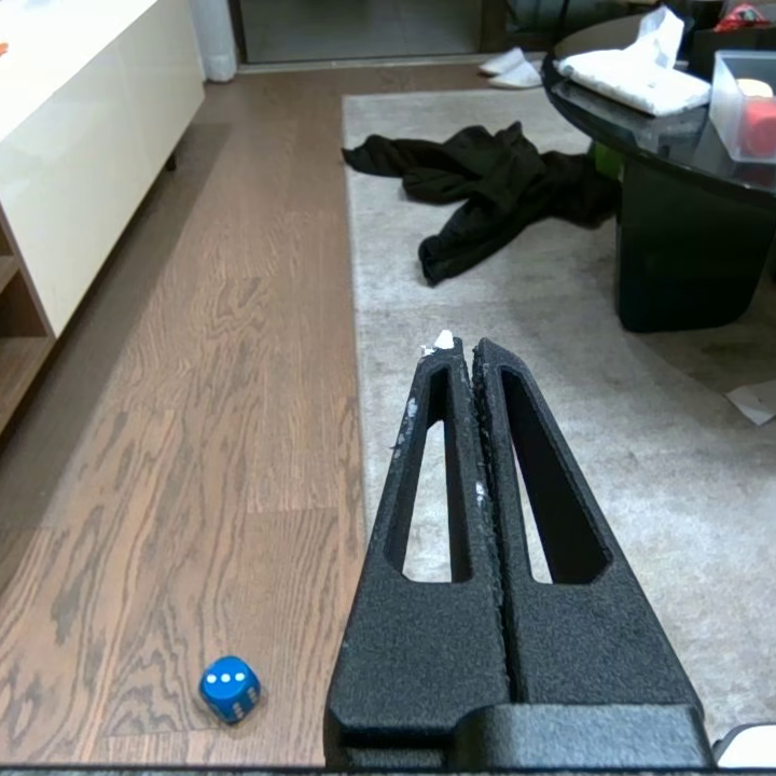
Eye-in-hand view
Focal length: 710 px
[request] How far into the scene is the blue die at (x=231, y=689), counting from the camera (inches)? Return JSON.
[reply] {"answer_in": 28.4}
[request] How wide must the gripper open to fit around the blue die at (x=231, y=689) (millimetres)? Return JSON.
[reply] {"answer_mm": 67}
